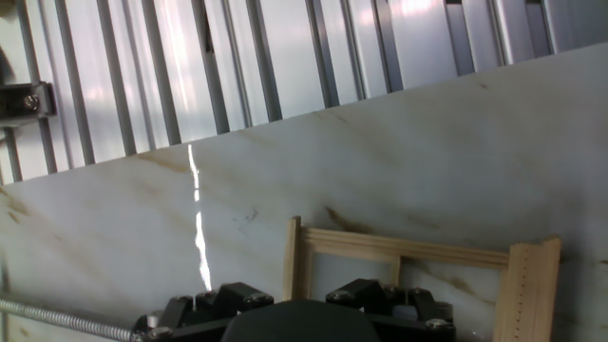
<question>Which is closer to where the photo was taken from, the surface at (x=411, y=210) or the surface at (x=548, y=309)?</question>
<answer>The surface at (x=548, y=309).</answer>
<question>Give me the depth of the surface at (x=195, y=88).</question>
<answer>~0.303 m.</answer>
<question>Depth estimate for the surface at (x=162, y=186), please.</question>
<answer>~0.314 m.</answer>
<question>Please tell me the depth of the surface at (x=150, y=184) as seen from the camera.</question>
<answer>~0.318 m.</answer>
